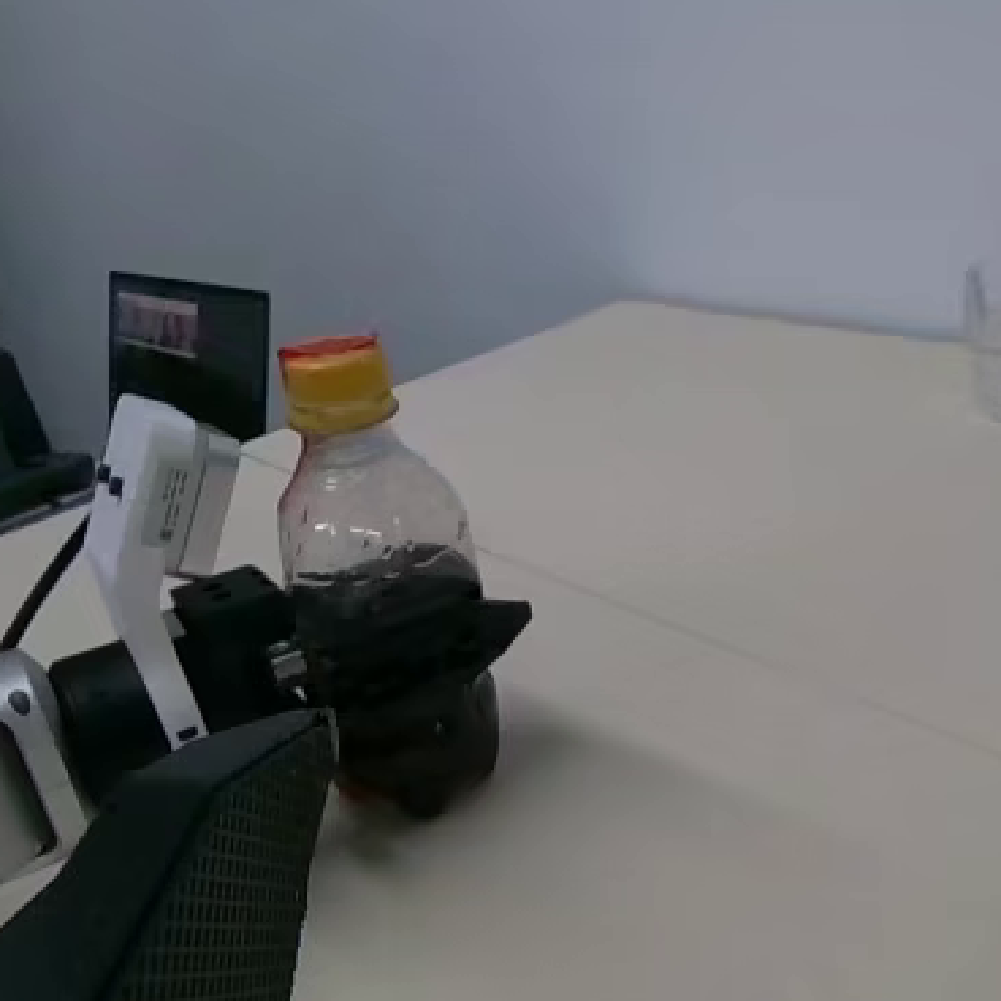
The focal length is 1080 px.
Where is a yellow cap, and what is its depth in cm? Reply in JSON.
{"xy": [337, 375], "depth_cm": 32.4}
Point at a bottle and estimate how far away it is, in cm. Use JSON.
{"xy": [373, 524], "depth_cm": 33.7}
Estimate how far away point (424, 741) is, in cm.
35.7
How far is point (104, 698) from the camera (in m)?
0.296
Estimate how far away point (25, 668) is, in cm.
29.0
